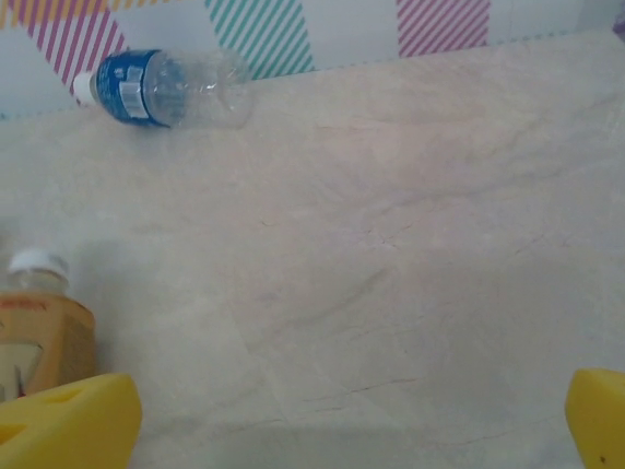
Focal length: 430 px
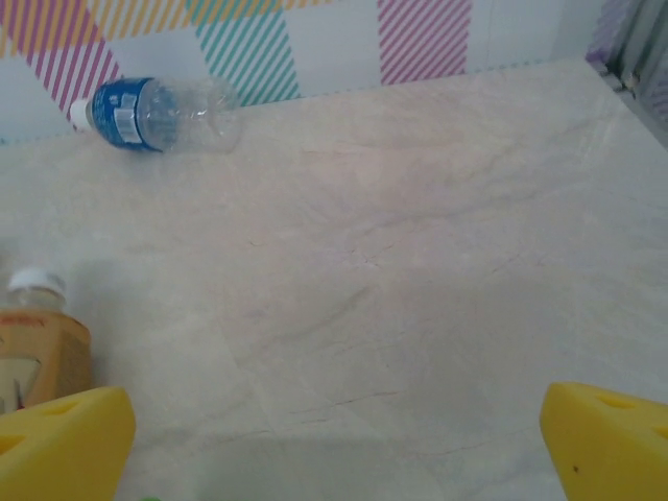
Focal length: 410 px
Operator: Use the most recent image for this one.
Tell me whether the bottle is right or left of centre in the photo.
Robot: left
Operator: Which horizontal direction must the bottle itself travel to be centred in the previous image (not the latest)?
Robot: right
